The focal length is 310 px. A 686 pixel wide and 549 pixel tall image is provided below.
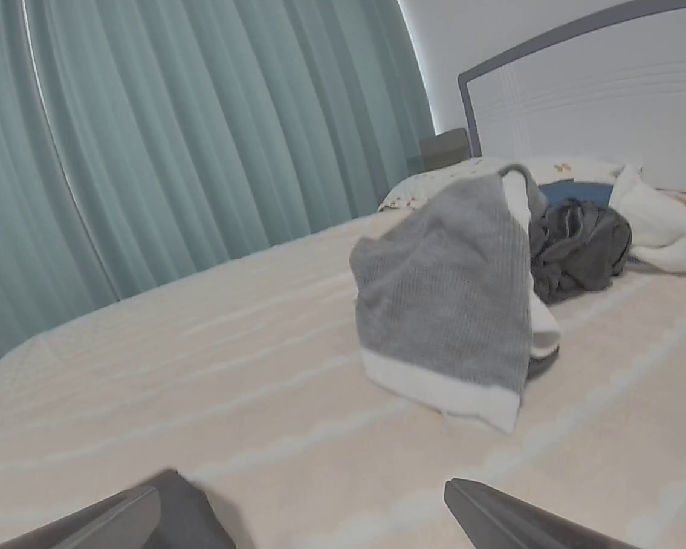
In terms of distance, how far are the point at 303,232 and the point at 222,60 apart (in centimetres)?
86.6

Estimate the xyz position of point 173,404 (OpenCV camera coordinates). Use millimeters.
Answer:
(-163, 122, 255)

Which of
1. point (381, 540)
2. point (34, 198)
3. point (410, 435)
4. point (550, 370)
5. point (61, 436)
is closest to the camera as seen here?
point (381, 540)

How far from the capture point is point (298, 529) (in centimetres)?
12.4

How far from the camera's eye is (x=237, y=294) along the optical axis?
0.590m

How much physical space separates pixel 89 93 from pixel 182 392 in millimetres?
1578

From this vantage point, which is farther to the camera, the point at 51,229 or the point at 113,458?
the point at 51,229

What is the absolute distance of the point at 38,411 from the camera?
0.944 feet

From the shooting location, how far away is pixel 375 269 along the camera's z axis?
0.276 metres

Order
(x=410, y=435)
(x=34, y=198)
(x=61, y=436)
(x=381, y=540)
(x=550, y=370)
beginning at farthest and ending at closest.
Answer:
(x=34, y=198)
(x=61, y=436)
(x=550, y=370)
(x=410, y=435)
(x=381, y=540)

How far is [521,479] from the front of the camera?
0.425 ft

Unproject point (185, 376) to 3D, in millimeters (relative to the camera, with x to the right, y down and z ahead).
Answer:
(-175, 110, 307)

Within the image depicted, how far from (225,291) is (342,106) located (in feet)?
3.741

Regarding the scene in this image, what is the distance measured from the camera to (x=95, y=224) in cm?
119.8

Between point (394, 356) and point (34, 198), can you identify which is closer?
point (394, 356)

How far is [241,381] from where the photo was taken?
27.5 cm

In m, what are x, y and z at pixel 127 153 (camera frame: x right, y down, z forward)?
(-0.928, -0.580, 1.184)

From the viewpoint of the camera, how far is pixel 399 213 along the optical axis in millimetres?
998

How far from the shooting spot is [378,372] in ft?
0.780

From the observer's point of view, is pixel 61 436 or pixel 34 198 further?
pixel 34 198

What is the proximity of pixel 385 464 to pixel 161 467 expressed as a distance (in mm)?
163

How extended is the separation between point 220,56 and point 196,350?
1.389 metres

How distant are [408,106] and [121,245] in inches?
60.02
